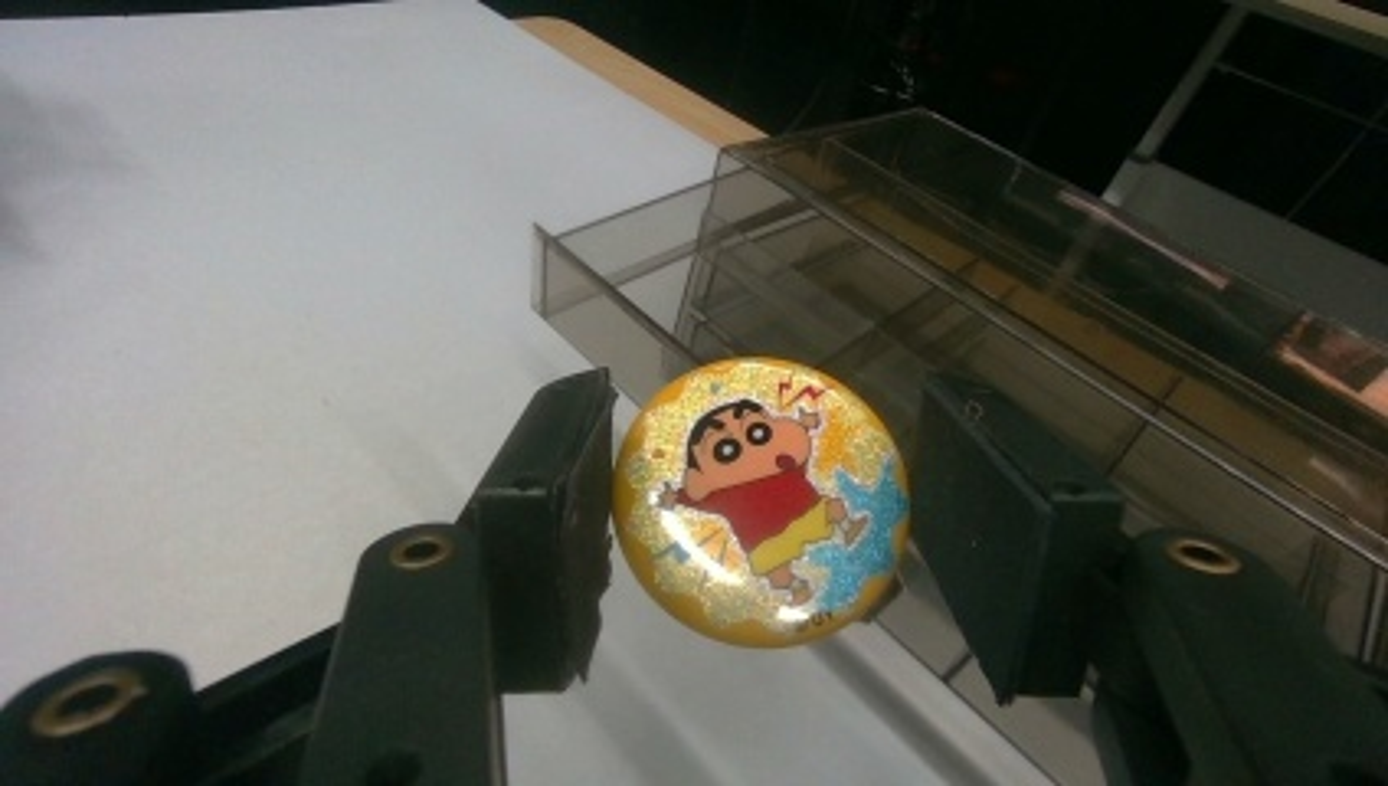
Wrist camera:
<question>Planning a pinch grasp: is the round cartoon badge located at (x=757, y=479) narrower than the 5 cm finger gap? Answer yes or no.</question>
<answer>Yes</answer>
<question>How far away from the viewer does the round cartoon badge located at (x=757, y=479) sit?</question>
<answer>8.7 cm</answer>
